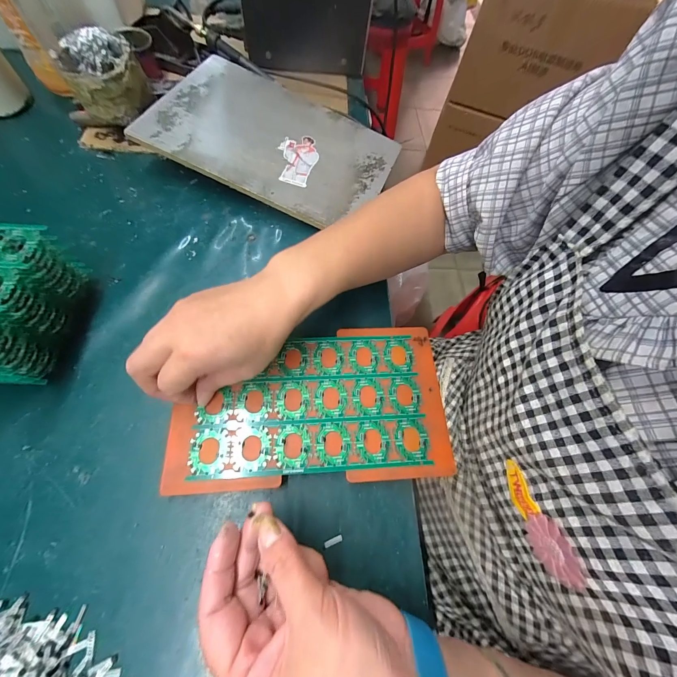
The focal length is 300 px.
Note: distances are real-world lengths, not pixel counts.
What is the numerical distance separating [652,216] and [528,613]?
30.0 cm

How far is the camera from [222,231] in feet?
1.196

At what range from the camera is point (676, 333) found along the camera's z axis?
0.137 metres

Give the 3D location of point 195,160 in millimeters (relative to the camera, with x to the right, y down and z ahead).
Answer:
(-170, -212, 359)

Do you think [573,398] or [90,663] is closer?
[573,398]

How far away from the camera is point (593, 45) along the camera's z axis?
1.058 metres

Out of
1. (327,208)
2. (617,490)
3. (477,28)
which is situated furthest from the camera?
(477,28)

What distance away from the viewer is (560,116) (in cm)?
21.2

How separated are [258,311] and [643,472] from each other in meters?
0.232

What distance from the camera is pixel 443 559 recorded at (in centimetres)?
29.5

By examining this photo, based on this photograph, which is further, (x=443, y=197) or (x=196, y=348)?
(x=443, y=197)

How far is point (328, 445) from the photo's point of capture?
0.843 feet

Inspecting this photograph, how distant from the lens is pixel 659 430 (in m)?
0.144

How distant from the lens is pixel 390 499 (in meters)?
0.256

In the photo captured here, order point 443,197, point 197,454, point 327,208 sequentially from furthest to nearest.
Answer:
point 327,208 > point 443,197 > point 197,454

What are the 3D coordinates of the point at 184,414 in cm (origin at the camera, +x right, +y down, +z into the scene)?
(-13.4, 6.6, 26.2)

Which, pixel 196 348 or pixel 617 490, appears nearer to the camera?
pixel 617 490

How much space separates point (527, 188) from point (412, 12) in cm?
189.6

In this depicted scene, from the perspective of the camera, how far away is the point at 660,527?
0.440ft

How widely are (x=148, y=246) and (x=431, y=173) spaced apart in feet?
1.056

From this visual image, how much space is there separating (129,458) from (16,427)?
10.1cm

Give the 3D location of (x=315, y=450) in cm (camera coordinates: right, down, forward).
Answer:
(-2.0, 9.4, 25.4)

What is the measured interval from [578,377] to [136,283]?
393 mm
